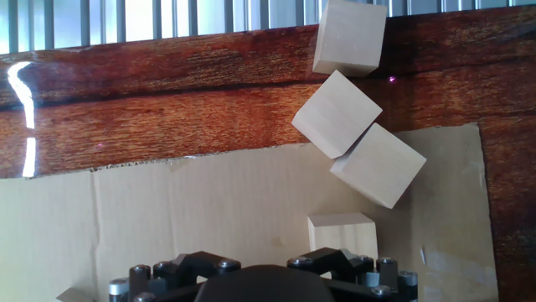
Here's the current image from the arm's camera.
To get rid of the block located at (x=378, y=167) with a single half-width crop, which side should I cut away, left or right? Return JSON.
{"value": "right"}
After a pan to centre the block located at (x=378, y=167) that goes twice as far as needed, on which side of centre does the block located at (x=378, y=167) end up, right or left? Return JSON.
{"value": "left"}
In OpenGL-style texture coordinates with v = 0 at the bottom of the image, which has the smaller v, the plain pale wooden cube located at (x=339, y=111) or the block located at (x=378, y=167)? Return JSON.
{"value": "the block"}
